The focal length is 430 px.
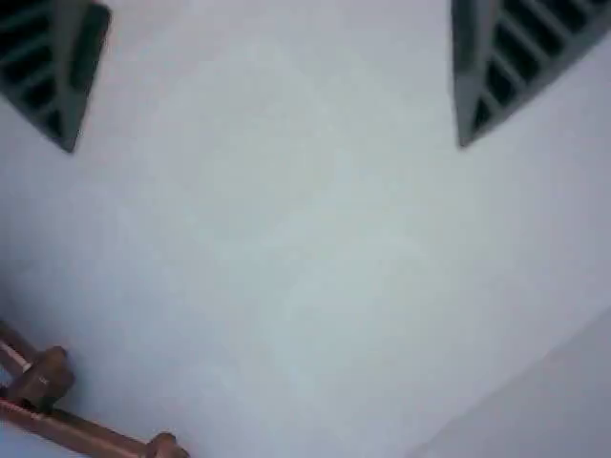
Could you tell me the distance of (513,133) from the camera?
10.77 inches

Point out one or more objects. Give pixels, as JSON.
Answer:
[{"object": "paper", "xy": [305, 268]}]
